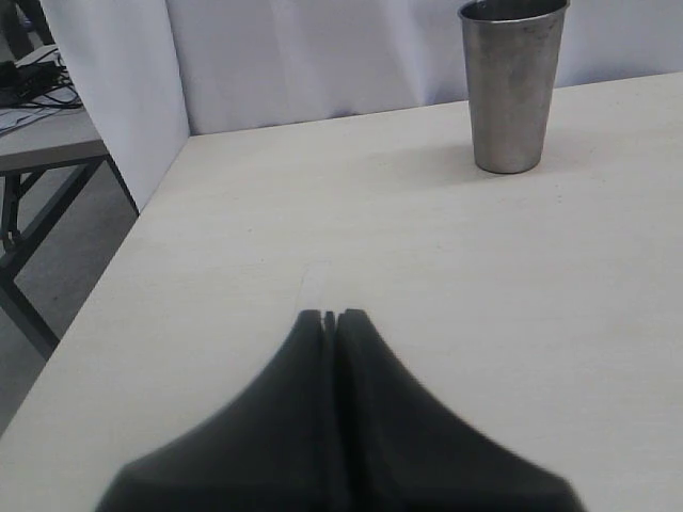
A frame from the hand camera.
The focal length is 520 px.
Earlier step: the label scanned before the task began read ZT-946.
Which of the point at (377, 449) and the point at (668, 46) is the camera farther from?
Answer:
the point at (668, 46)
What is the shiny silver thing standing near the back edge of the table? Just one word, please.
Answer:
Cup
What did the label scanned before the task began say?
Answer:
It read ZT-946.
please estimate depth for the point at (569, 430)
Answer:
~0.284 meters
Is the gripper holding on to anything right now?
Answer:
No, the dark gripper fingers are closed together and aren't holding any object.
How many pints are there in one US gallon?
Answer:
There are eight pints in one US gallon.
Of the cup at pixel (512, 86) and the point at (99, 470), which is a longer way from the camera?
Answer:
the cup at pixel (512, 86)
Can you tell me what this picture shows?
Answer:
A dark gripper reaches over a pale, mostly bare table with a metal cup near the back, a light panel behind it, and part of another table with dark cables on the left.
